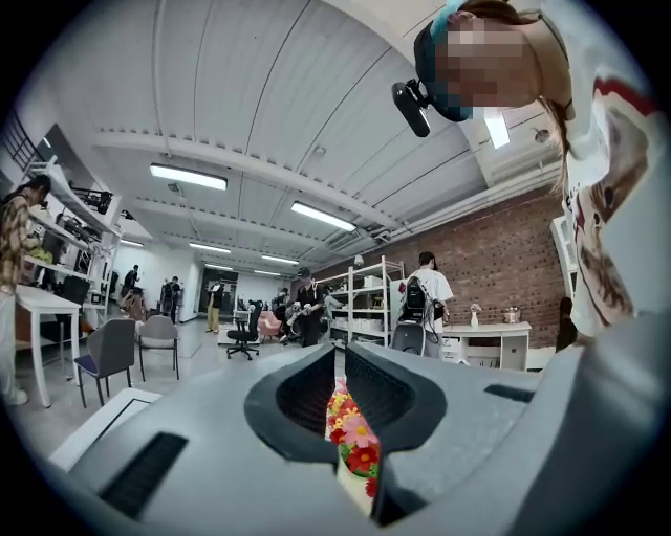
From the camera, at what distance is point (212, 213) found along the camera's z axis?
9.849ft

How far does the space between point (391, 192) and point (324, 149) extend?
1.347 meters

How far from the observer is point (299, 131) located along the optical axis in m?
1.491

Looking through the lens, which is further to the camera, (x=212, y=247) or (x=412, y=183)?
(x=212, y=247)

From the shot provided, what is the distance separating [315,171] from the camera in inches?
83.47

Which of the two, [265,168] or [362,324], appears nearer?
[265,168]

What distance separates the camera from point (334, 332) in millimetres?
4156

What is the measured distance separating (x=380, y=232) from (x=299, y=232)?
208.8cm

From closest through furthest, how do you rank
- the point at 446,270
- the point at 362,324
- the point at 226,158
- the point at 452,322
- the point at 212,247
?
1. the point at 226,158
2. the point at 452,322
3. the point at 446,270
4. the point at 362,324
5. the point at 212,247

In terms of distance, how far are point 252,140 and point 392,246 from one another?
10.911 ft

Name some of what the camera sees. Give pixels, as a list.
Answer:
- flowers [355,434]

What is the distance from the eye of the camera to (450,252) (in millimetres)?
2458

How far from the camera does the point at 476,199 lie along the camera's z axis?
1844 mm

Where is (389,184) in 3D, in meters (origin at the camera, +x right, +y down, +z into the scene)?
(0.843, -1.309, 2.339)

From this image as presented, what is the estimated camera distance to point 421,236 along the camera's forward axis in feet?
9.772

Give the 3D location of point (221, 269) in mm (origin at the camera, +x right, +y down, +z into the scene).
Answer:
(-4174, 162, 4966)

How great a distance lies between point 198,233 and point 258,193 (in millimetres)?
2884

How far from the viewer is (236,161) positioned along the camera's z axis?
1641mm
